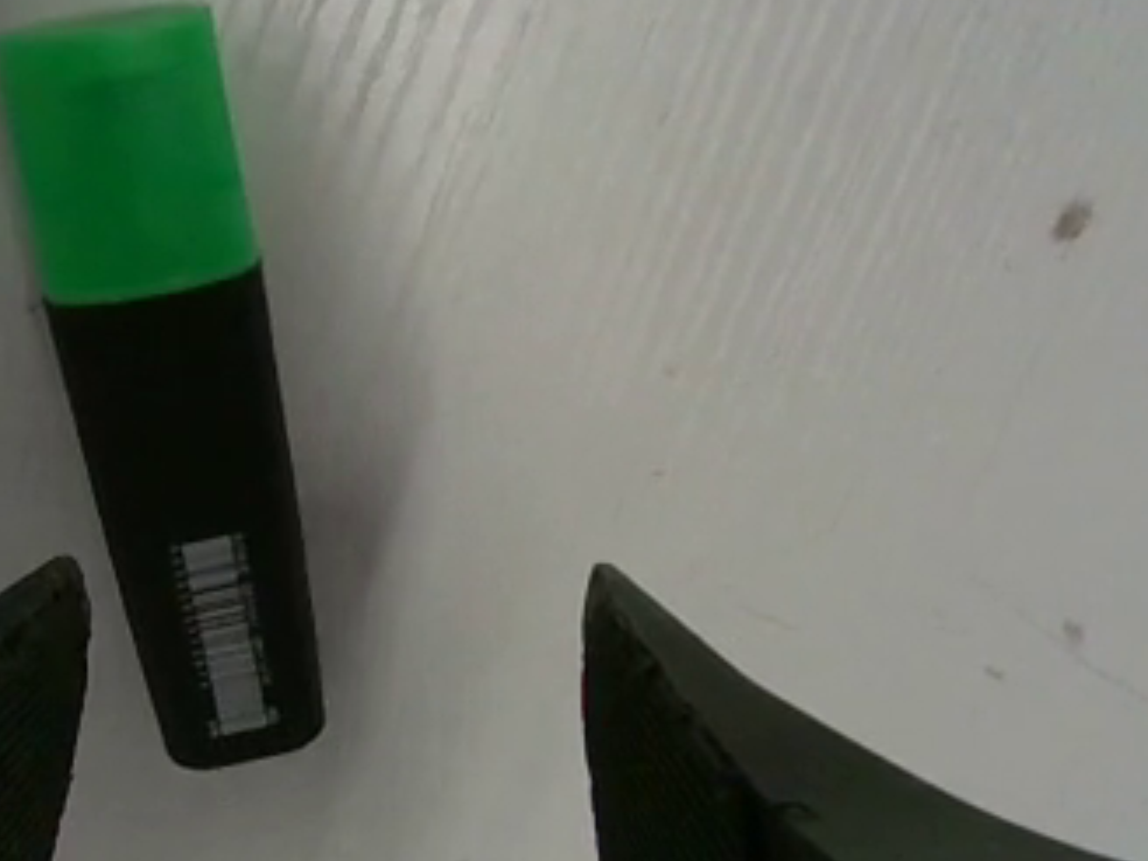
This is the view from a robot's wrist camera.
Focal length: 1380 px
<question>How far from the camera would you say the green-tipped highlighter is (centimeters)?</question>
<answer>15.8 centimetres</answer>
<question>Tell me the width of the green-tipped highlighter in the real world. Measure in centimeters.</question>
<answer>2.6 centimetres</answer>
